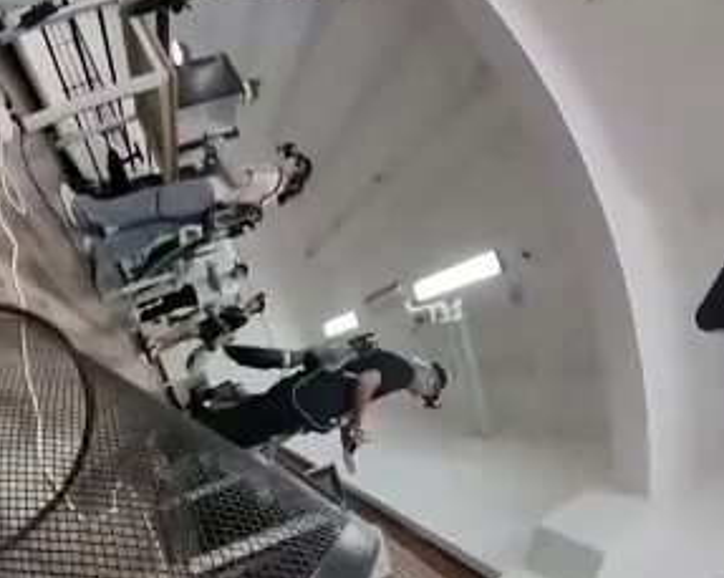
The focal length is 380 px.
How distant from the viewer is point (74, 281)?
4.359ft

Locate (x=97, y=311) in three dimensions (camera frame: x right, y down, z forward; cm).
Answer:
(-127.1, 3.3, 160.9)

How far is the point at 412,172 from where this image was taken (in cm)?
471.2

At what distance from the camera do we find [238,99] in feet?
7.881

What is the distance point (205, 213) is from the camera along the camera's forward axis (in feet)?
7.777

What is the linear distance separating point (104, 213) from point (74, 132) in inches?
45.64

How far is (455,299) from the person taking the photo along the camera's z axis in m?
4.119

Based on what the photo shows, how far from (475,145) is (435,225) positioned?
3.346ft

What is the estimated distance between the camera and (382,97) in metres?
4.759

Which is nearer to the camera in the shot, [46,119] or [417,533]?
[46,119]

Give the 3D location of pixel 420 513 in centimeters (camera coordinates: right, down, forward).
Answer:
(51.7, 153.4, 254.0)

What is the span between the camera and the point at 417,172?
183.29 inches

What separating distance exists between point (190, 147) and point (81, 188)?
48.66 inches

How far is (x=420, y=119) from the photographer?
4.374 metres

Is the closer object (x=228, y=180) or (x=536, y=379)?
(x=228, y=180)

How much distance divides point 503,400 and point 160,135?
378.7 cm

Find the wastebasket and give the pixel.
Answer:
[76, 543]

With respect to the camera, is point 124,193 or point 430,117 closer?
point 124,193
